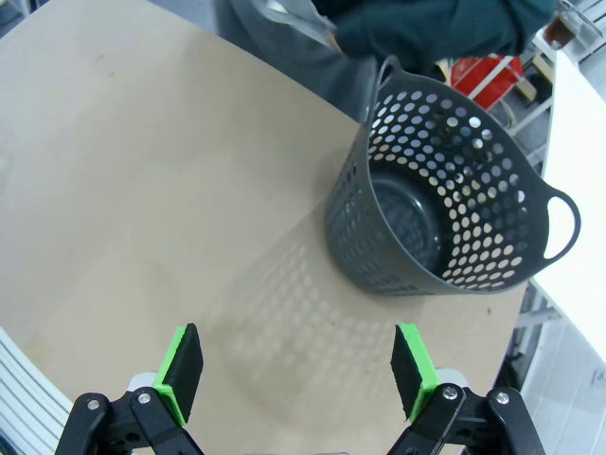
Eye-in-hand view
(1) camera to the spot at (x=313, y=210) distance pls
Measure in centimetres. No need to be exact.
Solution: The depth is 48 cm.
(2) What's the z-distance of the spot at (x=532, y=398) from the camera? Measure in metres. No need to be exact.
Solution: Depth: 1.20 m.
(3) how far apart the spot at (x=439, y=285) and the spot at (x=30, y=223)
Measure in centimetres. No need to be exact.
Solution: It comes to 51 cm.
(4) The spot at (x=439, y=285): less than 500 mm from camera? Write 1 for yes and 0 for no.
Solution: 1
